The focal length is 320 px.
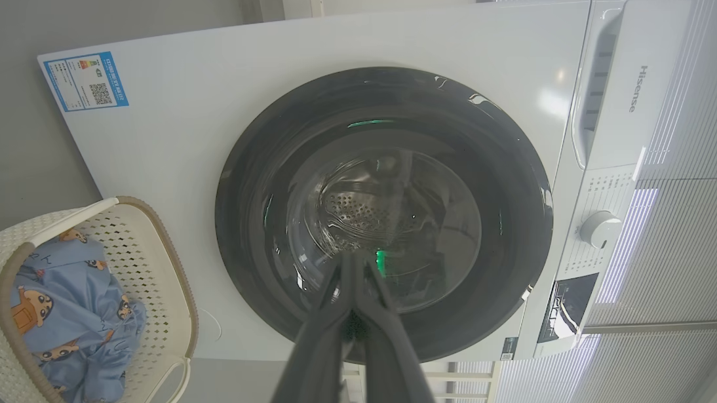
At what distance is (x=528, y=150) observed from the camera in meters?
0.40

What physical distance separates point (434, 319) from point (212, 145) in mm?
438

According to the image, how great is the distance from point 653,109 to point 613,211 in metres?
0.15

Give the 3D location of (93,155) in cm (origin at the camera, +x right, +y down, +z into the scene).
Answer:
(-39.4, -6.9, 48.0)

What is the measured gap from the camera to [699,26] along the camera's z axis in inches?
50.96

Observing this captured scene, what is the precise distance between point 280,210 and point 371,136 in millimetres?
173

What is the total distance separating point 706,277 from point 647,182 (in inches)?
33.33

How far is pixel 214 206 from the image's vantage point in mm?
459

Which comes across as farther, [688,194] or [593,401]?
[593,401]

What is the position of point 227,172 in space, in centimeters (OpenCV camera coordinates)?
(-17.5, -3.9, 43.8)

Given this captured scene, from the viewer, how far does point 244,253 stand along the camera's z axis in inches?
19.31

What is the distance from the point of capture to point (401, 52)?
0.39m

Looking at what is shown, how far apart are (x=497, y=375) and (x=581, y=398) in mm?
1033

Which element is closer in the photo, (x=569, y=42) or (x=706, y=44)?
(x=569, y=42)

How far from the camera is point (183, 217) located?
0.51m

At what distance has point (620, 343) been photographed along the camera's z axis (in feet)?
6.48

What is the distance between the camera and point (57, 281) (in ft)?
1.26

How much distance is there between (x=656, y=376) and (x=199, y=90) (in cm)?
317.6

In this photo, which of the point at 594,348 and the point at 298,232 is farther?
the point at 594,348

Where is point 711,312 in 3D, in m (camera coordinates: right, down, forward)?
(2.234, 0.697, 1.853)

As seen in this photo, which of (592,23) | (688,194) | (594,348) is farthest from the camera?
(594,348)

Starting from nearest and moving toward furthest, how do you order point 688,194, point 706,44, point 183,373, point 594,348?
point 183,373 < point 706,44 < point 688,194 < point 594,348

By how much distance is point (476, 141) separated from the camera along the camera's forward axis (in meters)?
0.41
